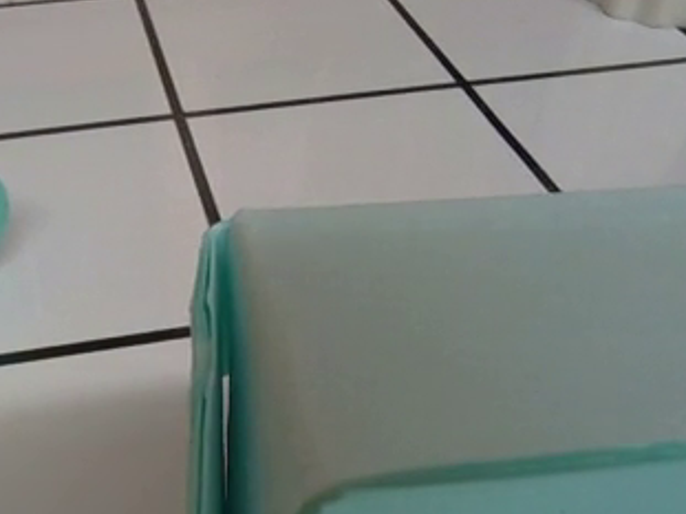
In the real scene, the surface at column 188, row 206 and the surface at column 120, row 404 are separated by 76 mm, point to point.
In the real scene, the surface at column 34, row 95 and the surface at column 87, row 3 are separated by 76 mm, point to point.
In the real scene, the surface at column 122, row 371 and the surface at column 16, row 217 are separated by 69 mm, point to point.
The surface at column 34, row 95 is at a depth of 287 mm.
Comparing the surface at column 16, row 217 and the surface at column 120, row 404, the smaller distance from the camera belongs to the surface at column 120, row 404.
In camera coordinates, the surface at column 122, row 371 has a depth of 195 mm.
Relative to the surface at column 188, row 206, the surface at column 87, row 3 is further back by 100 mm.
The surface at column 223, row 173 has a depth from the camera of 261 mm.
